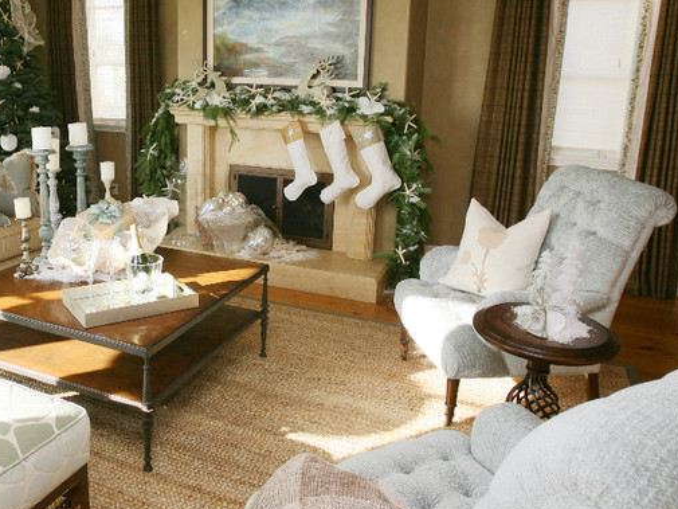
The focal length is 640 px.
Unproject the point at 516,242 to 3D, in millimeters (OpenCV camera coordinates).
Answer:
(760, -64, 3074)

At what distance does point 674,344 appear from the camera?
4043 millimetres

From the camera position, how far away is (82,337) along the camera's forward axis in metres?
2.37

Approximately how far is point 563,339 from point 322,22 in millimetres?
2927

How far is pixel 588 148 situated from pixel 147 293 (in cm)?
341

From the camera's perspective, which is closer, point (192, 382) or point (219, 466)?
point (219, 466)

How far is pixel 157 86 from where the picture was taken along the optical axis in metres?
5.41

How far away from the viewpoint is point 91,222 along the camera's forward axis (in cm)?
287

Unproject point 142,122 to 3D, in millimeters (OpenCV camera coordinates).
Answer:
(-1763, -1179, 5502)

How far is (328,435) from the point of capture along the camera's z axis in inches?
108

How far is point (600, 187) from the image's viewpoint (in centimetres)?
296

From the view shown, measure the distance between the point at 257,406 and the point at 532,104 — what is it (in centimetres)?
296

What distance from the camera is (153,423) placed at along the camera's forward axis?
8.66 feet

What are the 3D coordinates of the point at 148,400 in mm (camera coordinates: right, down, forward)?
(-704, 536, 2315)

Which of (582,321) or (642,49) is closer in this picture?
(582,321)

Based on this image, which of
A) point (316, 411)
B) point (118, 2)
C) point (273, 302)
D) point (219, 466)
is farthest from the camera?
point (118, 2)

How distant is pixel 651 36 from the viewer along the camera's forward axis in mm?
4475

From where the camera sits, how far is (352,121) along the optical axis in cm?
424

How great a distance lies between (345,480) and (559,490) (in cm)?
67

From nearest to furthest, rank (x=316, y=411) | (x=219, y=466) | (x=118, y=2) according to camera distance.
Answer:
(x=219, y=466), (x=316, y=411), (x=118, y=2)

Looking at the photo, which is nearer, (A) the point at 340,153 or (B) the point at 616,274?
(B) the point at 616,274

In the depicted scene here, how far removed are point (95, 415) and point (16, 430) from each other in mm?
952

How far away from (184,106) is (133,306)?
2468 millimetres
